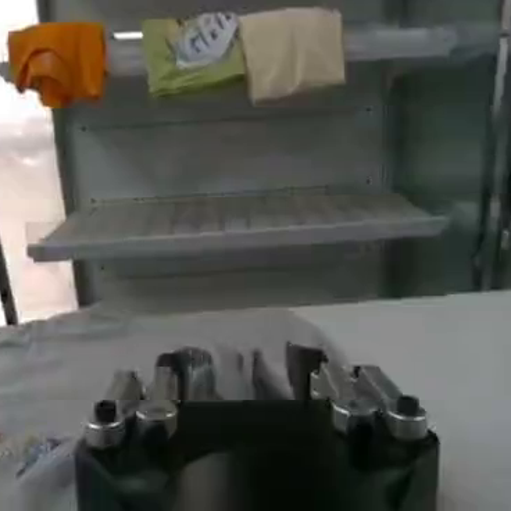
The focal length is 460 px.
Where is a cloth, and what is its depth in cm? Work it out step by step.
Position in the image: (290, 38)
Endpoints: (245, 59), (341, 44)
Apparent span = √((341 - 245)² + (59 - 44)²) = 97 px
Real span ≈ 18.6 cm
Distance = focal length × real span / apparent span = 460 × 18.6 / 97 = 88.2 cm
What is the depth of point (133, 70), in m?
0.89
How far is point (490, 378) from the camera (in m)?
0.33
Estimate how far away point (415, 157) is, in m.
1.15
